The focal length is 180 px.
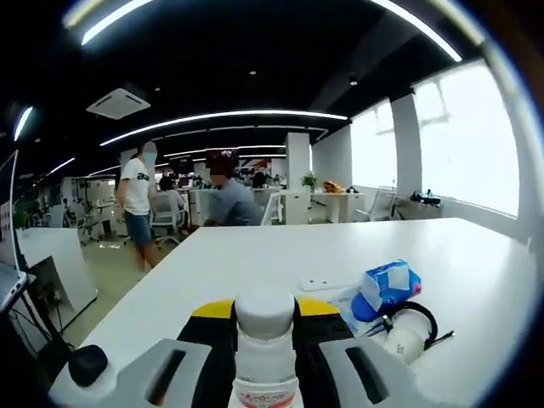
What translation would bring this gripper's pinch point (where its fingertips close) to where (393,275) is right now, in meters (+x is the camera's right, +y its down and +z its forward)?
(0.250, 0.068, 0.156)

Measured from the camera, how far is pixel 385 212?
2.247 m

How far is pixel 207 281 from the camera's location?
1.475 ft

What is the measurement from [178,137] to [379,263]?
5991 millimetres

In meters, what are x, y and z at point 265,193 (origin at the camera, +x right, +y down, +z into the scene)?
(-0.051, -0.335, 2.674)

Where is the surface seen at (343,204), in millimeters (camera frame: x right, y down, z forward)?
(1430, -220, 3243)

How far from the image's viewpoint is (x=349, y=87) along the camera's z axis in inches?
99.41

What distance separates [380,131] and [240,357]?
4.111m

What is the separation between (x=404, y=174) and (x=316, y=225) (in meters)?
2.564

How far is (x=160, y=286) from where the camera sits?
0.402m

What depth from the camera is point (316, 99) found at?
3.197 meters

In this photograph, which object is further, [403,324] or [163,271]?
[163,271]

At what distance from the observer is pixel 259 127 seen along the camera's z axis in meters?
4.930

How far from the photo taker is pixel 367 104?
3.067 meters

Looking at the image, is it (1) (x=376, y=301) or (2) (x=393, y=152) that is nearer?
(1) (x=376, y=301)

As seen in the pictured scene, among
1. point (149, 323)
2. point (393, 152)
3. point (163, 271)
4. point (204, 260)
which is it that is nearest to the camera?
point (149, 323)

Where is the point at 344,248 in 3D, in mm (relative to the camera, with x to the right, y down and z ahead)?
(294, 127, 650)

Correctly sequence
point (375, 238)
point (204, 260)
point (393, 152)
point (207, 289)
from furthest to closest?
point (393, 152) → point (375, 238) → point (204, 260) → point (207, 289)

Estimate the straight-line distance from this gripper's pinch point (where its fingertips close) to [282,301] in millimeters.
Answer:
33

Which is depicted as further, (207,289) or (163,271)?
(163,271)

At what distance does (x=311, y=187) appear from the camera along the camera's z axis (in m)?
3.264

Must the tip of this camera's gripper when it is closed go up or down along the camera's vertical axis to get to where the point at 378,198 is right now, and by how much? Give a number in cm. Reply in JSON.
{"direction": "up", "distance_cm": 28.7}

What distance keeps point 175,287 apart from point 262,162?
5.301 m

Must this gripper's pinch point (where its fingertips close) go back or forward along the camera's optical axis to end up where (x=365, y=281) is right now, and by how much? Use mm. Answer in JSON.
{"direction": "forward", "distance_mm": 200}

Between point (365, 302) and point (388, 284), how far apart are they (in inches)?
2.52

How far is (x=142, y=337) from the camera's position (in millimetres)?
216

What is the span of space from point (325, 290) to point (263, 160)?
5.382 m
